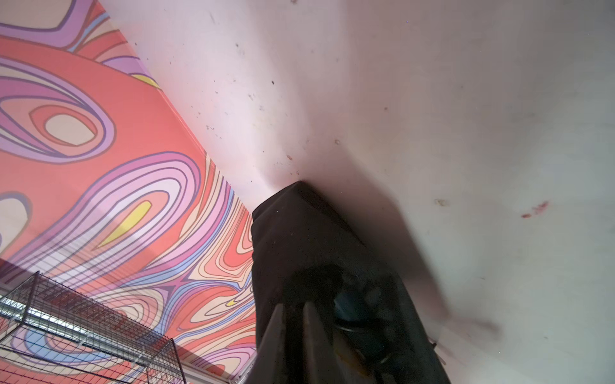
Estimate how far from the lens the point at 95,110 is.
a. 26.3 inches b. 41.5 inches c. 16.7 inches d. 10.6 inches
c
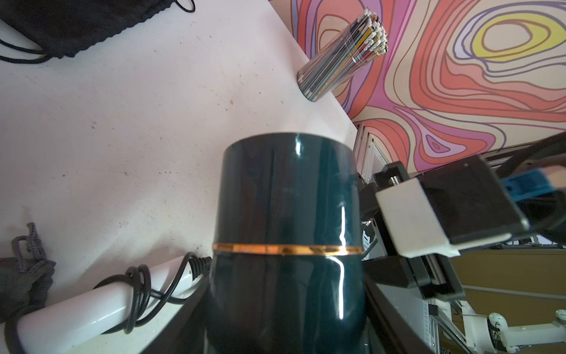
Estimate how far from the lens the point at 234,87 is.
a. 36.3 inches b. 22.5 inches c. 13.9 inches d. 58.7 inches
c
